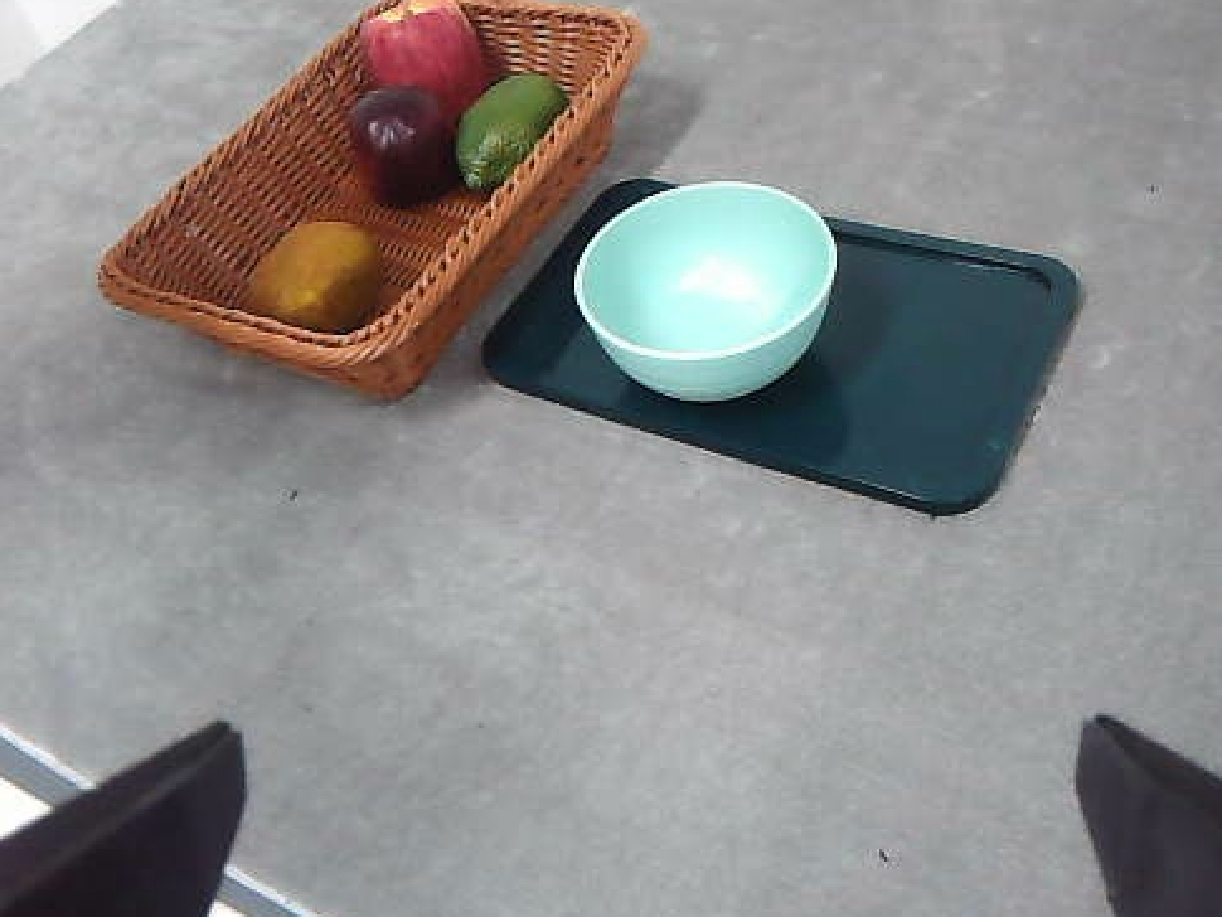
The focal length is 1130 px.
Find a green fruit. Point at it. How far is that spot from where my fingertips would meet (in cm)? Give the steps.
Where the fingertips would meet: pixel (669, 755), depth: about 12.3 cm
Green fruit: pixel (510, 129), depth: about 61.7 cm
Forward = object depth - fingertip depth = 61.7 - 12.3 = 49.4 cm
Right of the fingertips: about -8.2 cm
Down from the fingertips: about -22.2 cm
Total distance = sqrt(forward^2 + right^2 + down^2) = sqrt(49.4^2 + (-8.2)^2 + (-22.2)^2) = 54.8 cm
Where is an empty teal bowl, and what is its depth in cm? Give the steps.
Position in the image: (709, 288)
Edge pixels: (575, 268), (826, 310)
Size in pixels = sqrt((826 - 575)^2 + (310 - 268)^2) = 254 px
True size: about 12.0 cm
Distance = focal length * true size / size in pixels = 1130 * 12.0 / 254 = 53.4 cm
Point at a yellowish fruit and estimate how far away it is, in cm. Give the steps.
Position in the image: (316, 270)
Edge pixels: (255, 268), (380, 282)
Size in pixels = sqrt((380 - 255)^2 + (282 - 268)^2) = 126 px
True size: about 6.2 cm
Distance = focal length * true size / size in pixels = 1130 * 6.2 / 126 = 55.6 cm
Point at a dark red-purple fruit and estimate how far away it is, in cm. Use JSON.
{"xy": [401, 139], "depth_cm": 62.2}
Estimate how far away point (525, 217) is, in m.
0.62
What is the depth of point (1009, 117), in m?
0.65
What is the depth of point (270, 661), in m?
0.49
